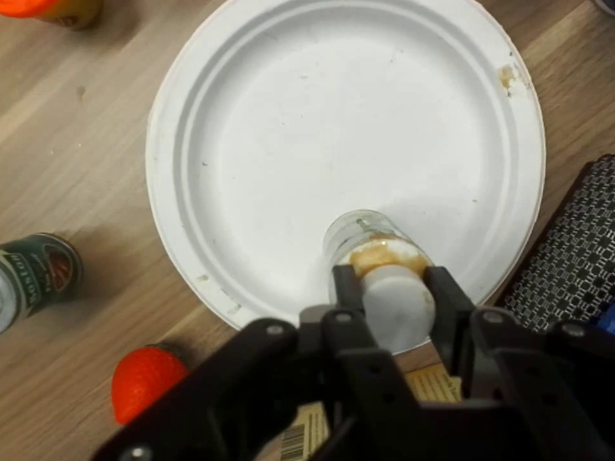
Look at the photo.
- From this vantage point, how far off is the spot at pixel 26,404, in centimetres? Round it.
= 31
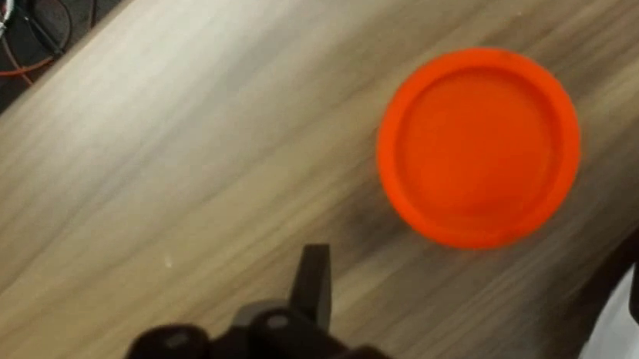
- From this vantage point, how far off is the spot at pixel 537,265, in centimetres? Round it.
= 20
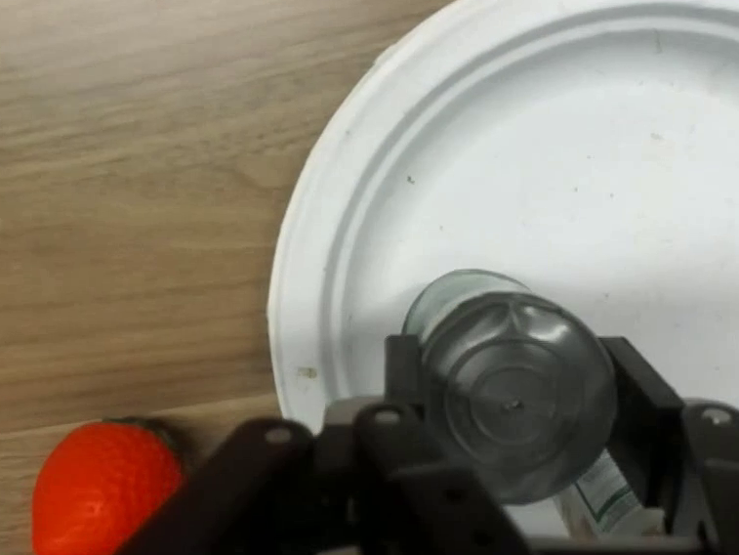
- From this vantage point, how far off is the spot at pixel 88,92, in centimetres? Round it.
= 22
